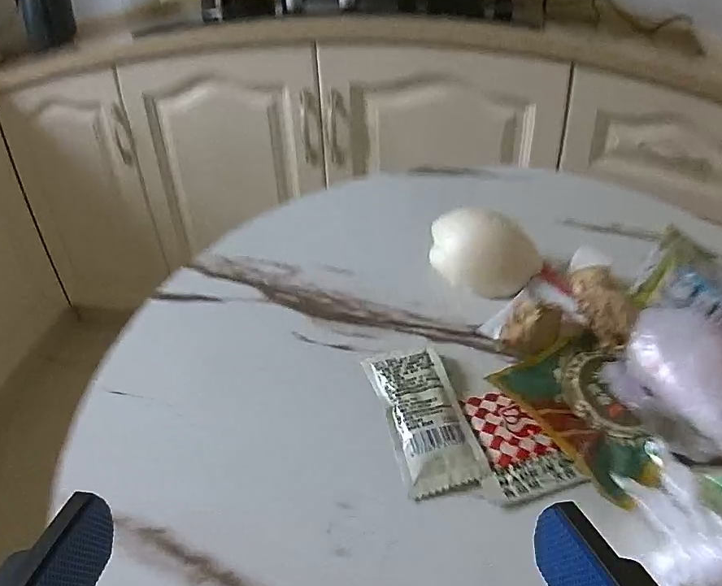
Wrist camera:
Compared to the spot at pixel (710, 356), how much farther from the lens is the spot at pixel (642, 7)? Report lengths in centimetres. 80.1 centimetres
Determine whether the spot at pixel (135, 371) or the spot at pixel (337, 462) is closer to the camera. the spot at pixel (337, 462)
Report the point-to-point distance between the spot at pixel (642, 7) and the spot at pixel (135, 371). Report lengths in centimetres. 140.7 centimetres
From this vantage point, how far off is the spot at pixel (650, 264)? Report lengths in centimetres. 30.4 centimetres
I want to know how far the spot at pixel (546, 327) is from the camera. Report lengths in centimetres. 25.3 centimetres
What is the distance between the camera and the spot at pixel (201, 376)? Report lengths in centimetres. 23.4 centimetres
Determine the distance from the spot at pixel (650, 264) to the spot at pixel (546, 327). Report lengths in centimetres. 11.6 centimetres
